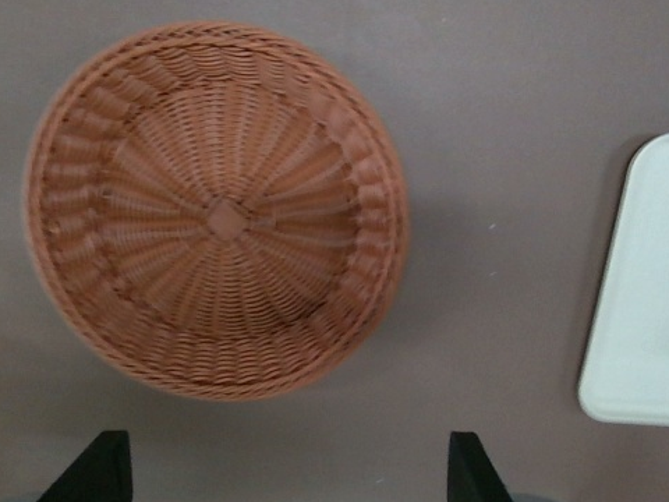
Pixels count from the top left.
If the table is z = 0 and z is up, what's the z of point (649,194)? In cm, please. 0.0
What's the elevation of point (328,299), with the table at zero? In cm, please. 1.8
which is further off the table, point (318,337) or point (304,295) point (318,337)
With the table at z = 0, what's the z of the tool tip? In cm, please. 31.7
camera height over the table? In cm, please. 45.9
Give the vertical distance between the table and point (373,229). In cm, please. 3.5
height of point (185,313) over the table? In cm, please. 1.6
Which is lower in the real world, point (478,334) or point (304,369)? point (478,334)
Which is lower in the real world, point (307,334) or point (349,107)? point (307,334)
